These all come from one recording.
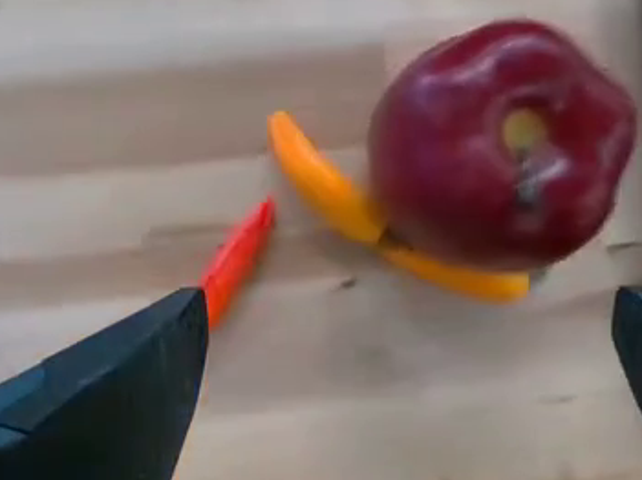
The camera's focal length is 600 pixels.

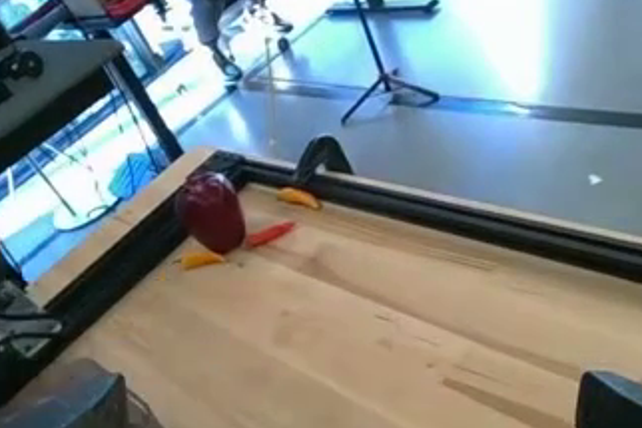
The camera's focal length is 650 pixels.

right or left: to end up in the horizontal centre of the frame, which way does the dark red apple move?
Right

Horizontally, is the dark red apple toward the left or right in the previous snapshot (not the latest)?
Right

